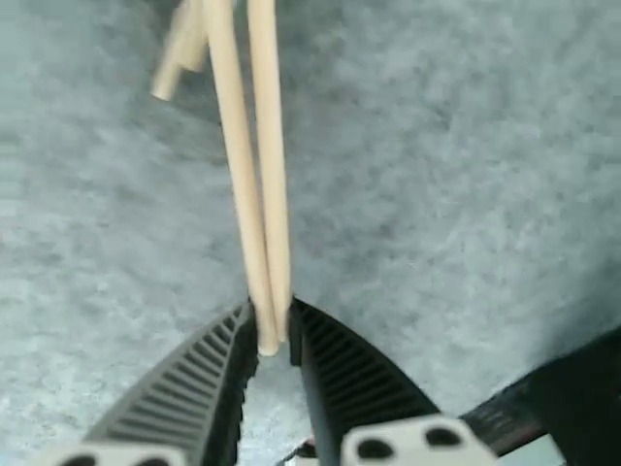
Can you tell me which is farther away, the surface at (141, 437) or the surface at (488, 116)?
the surface at (488, 116)
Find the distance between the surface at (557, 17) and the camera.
~11.1 centimeters
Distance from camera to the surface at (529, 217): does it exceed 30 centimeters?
no
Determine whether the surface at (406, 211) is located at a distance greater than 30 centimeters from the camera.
no
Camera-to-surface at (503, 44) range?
~11.5 centimeters
